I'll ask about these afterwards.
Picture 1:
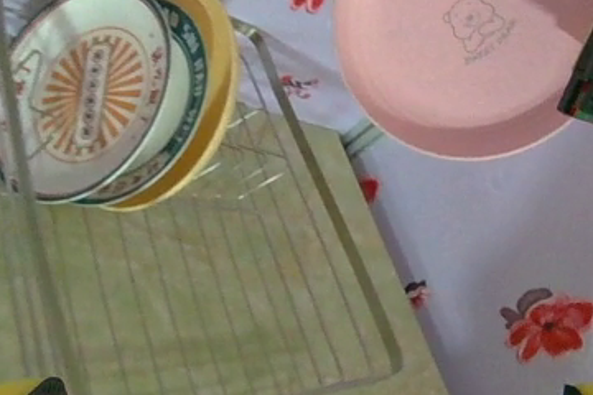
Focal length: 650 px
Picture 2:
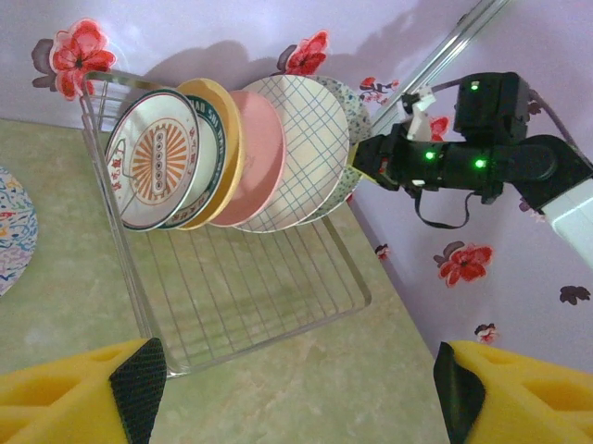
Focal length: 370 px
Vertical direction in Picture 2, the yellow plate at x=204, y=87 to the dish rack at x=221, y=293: down.
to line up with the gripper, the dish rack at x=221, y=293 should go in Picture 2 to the right.
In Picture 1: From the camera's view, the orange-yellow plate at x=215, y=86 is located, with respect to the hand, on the left.
